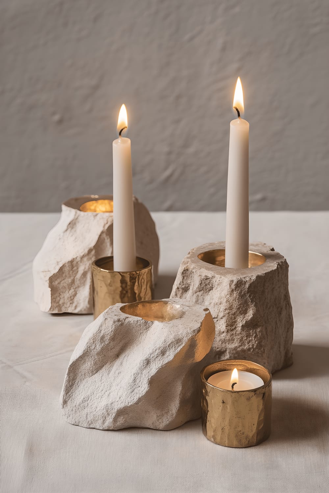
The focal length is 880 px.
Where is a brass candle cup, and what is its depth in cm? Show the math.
Position in the image: (237, 408)
Endpoints: (234, 359), (239, 447)
Apparent size = √((239 − 234)² + (447 − 359)²) = 88 px
Actual size ≈ 6.5 cm
Depth = focal length × actual size ÷ apparent size = 880 × 6.5 ÷ 88 = 65.0 cm
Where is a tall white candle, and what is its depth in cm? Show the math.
Position in the image: (238, 188)
Endpoints: (237, 268), (238, 77)
Apparent size = √((238 − 237)² + (268 − 77)²) = 191 px
Actual size ≈ 16.7 cm
Depth = focal length × actual size ÷ apparent size = 880 × 16.7 ÷ 191 = 76.9 cm
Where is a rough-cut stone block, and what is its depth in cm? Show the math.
Position in the image: (140, 367)
Endpoints: (64, 414), (212, 320)
Apparent size = √((212 − 64)² + (414 − 320)²) = 175 px
Actual size ≈ 13.5 cm
Depth = focal length × actual size ÷ apparent size = 880 × 13.5 ÷ 175 = 67.9 cm
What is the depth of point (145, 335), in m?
0.683
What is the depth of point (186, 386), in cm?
67.8
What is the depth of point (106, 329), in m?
0.680
